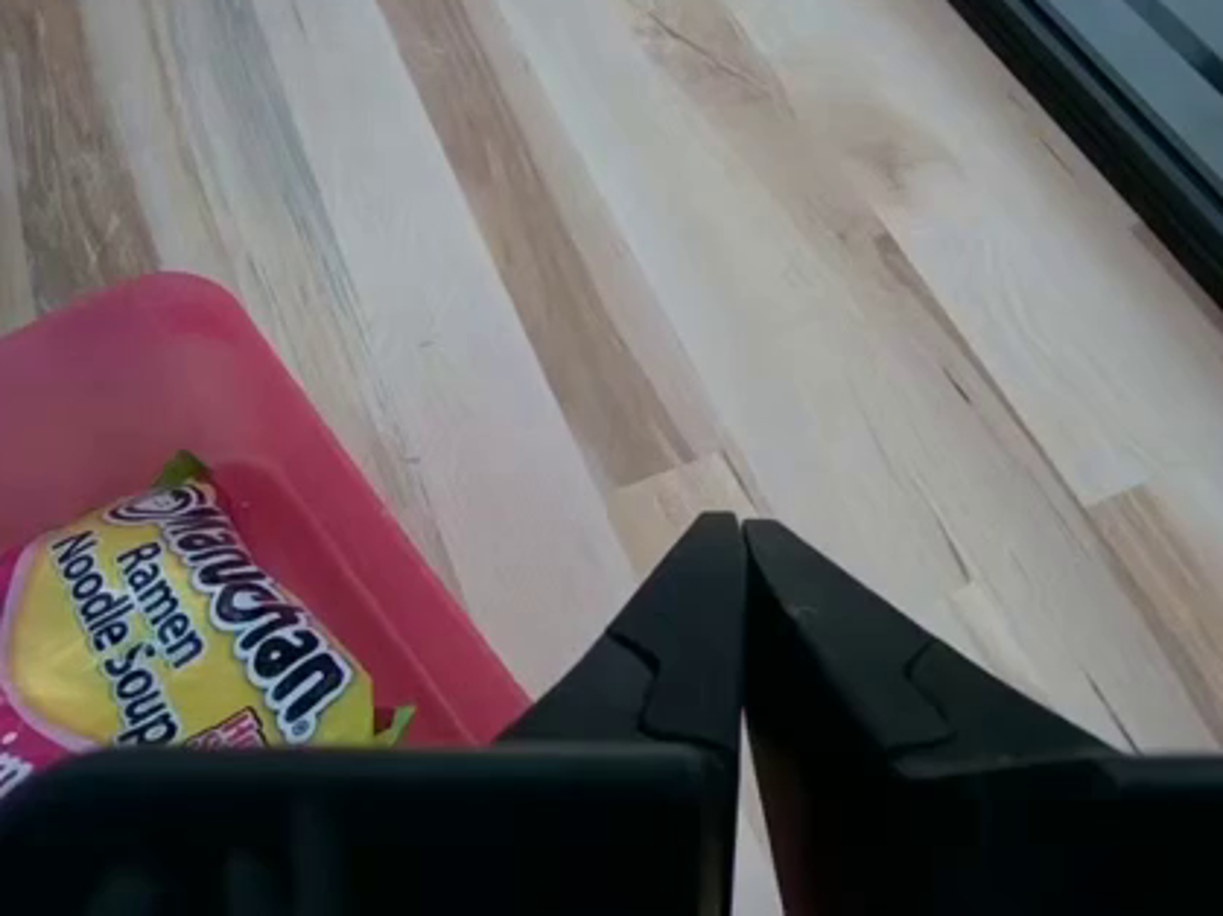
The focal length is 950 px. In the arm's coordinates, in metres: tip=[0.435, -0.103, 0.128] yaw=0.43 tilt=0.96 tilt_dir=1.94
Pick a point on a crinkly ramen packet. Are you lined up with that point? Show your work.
Crinkly ramen packet: pixel (103, 654)
Where the gripper would land, going straight down: (642, 803)
Offset right in the picture ≈ -0.105 m
Offset up in the picture ≈ 0.012 m
Picture right, in the arm's axes = (cos(yaw), sin(yaw)) = (cos(0.43), sin(0.43)) = (0.909, 0.417)
Picture up, in the arm's axes = (-sin(yaw), cos(yaw)) = (-0.417, 0.909)
Move = offset right × picture right + offset up × picture up = -0.105 × (0.909, 0.417) + 0.012 × (-0.417, 0.909) = (-0.100, -0.033) m
New position = tip + move = (0.435, -0.103) + (-0.100, -0.033) = (0.335, -0.136) m
Distance to move = √((-0.100)² + (-0.033)²) = 0.105 m
Lined up (within 0.02 m)? 0.105 ≥ 0.02, so no
